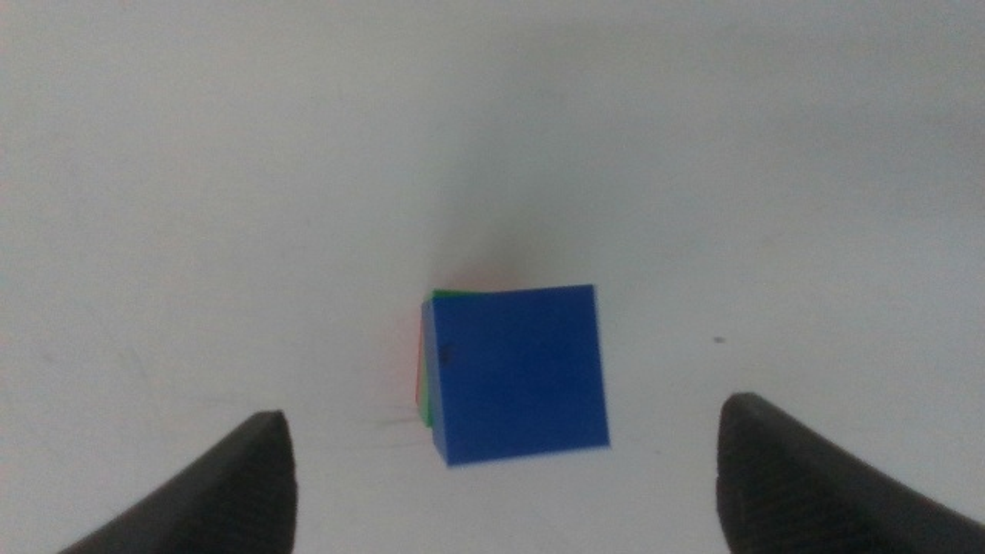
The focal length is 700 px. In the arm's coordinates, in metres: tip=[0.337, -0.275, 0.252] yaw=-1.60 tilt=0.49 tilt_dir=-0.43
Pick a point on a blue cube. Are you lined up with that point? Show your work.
Blue cube: pixel (519, 374)
Spot straight below the gripper: (444, 406)
Offset right in the picture ≈ 0.024 m
Offset up in the picture ≈ 0.009 m
Picture right, in the arm's axes = (cos(yaw), sin(yaw)) = (cos(-1.60), sin(-1.60)) = (-0.029, -1.000)
Picture up, in the arm's axes = (-sin(yaw), cos(yaw)) = (1.000, -0.029)
Move = offset right · picture right + offset up · picture up = 0.024 · (-0.029, -1.000) + 0.009 · (1.000, -0.029) = (0.008, -0.024) m
New position = tip + move = (0.337, -0.275) + (0.008, -0.024) = (0.345, -0.299) m
Distance to move = √(0.008² + (-0.024)²) = 0.025 m
Lined up (within 0.02 m)? 0.025 ≥ 0.02, so no
